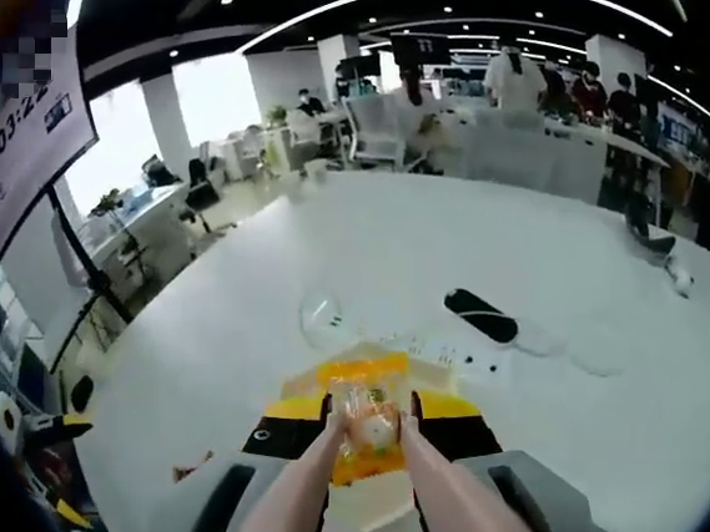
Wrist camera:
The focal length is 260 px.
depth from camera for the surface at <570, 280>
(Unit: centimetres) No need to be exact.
around 35 cm

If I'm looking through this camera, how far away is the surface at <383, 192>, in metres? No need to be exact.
around 0.73 m

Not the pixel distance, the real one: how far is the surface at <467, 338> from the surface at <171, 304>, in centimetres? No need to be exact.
around 61 cm

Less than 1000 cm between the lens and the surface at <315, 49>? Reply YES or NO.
YES

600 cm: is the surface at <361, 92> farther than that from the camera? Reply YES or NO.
NO

